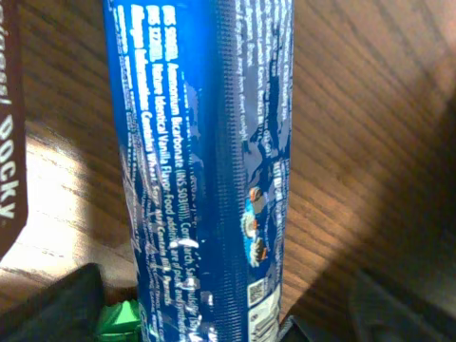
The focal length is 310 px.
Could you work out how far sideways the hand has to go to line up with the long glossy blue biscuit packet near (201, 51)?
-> Left 0.4 centimeters
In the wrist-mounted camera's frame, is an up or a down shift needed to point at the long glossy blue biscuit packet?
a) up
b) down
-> a
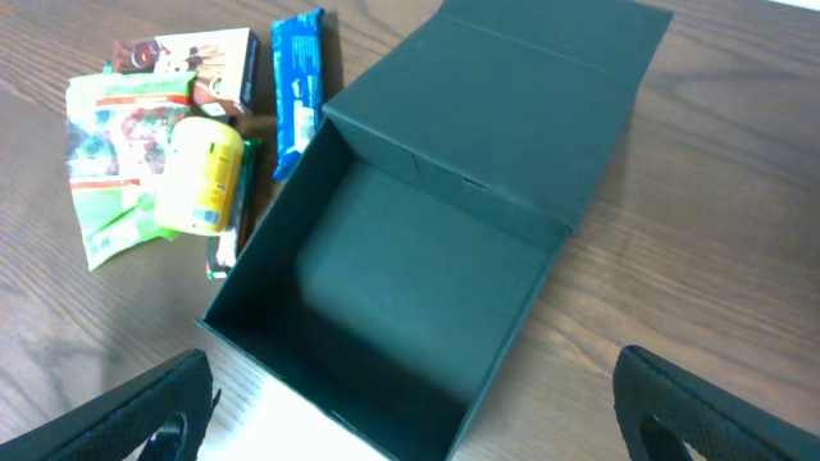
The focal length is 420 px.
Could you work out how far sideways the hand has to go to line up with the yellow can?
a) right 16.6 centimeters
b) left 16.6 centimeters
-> b
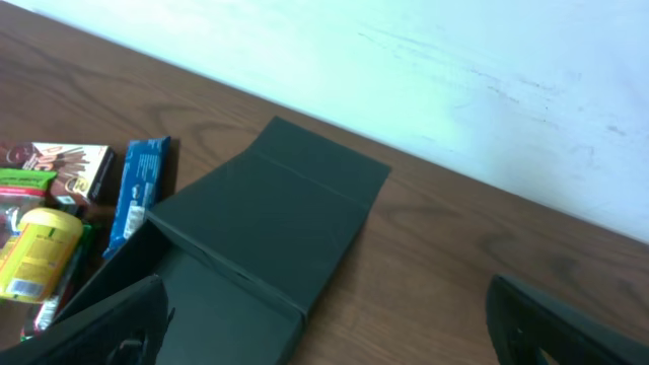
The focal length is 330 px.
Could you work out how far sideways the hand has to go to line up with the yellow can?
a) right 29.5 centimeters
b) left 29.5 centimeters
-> b
